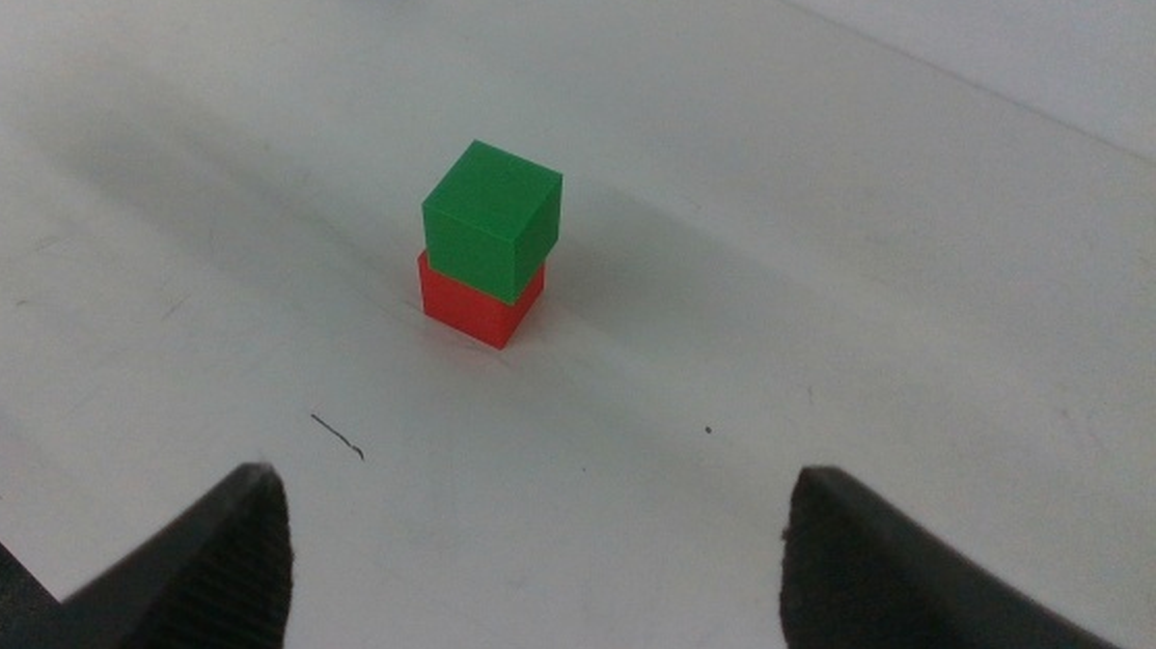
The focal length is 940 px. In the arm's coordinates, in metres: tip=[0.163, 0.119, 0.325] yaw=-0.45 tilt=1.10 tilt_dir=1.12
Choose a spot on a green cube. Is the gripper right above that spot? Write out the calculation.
Green cube: at (492, 216)
Going straight down, the gripper lands: below the image
Offset right in the image ≈ -0.005 m
Offset up in the image ≈ 0.265 m
Image right, in the arm's axes = (cos(yaw), sin(yaw)) = (cos(-0.45), sin(-0.45)) = (0.900, -0.435)
Image up, in the arm's axes = (-sin(yaw), cos(yaw)) = (0.435, 0.900)
Move = offset right · image right + offset up · image up = -0.005 · (0.900, -0.435) + 0.265 · (0.435, 0.900) = (0.111, 0.241) m
Goal = tip + move = (0.163, 0.119) + (0.111, 0.241) = (0.274, 0.360) m
Distance to move = √(0.111² + 0.241²) = 0.265 m
Lined up (within 0.02 m)? 0.265 ≥ 0.02, so no
